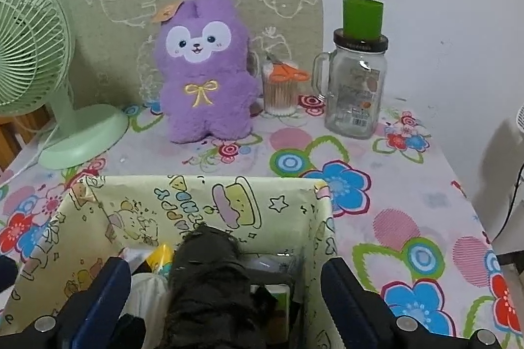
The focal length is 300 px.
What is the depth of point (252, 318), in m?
0.117
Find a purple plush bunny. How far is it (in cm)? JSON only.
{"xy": [206, 71], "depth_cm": 37.4}
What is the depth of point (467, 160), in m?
0.540
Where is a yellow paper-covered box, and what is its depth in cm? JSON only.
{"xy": [206, 200], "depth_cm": 22.0}
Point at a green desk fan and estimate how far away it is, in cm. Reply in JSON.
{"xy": [5, 53], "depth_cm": 25.5}
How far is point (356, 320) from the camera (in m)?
0.078
